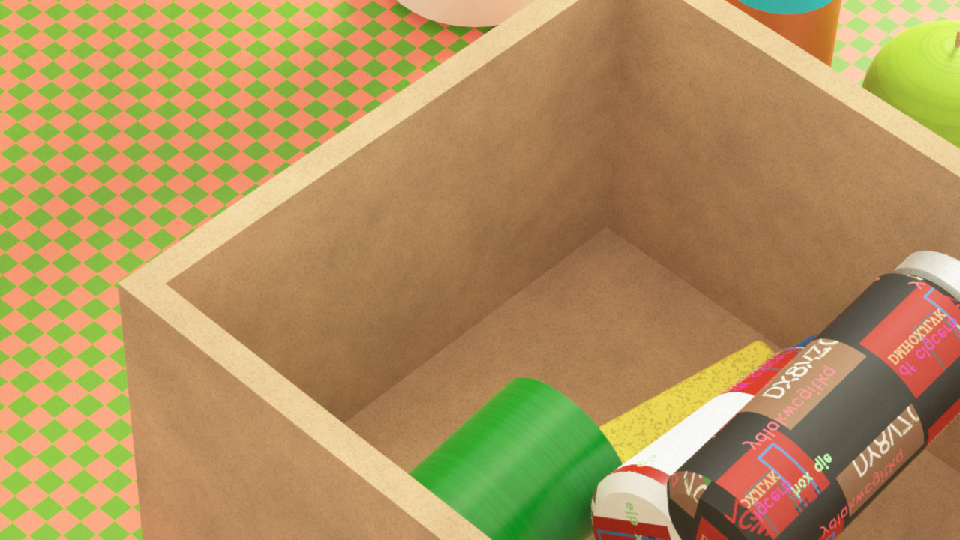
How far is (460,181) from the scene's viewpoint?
1.267 m

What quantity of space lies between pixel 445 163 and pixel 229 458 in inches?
7.07

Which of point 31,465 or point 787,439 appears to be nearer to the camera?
point 787,439

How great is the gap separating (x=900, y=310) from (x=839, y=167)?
0.136 metres

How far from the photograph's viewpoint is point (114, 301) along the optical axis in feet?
4.458

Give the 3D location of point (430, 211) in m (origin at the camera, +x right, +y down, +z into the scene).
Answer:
(-0.022, -0.026, 1.261)

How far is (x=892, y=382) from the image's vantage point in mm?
1105

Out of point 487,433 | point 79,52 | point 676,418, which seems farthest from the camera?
point 79,52

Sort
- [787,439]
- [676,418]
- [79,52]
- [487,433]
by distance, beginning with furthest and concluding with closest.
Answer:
1. [79,52]
2. [676,418]
3. [487,433]
4. [787,439]

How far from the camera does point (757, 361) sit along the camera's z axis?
1288mm

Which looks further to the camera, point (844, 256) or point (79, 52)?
point (79, 52)

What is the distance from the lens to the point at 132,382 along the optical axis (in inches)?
46.31

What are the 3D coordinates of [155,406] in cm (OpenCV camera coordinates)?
(-13.2, 5.6, 117.2)

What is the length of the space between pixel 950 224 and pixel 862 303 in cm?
9.6

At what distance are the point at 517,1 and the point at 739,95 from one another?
0.248 metres

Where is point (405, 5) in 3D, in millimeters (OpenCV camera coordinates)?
(-39, -138, 1500)

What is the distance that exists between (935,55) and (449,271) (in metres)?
0.266

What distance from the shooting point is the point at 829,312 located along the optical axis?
1.303m

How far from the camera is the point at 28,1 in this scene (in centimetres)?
150.1

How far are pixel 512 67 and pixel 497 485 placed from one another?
19.5 centimetres

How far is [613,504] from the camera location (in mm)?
1153

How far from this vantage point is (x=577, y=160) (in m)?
1.337
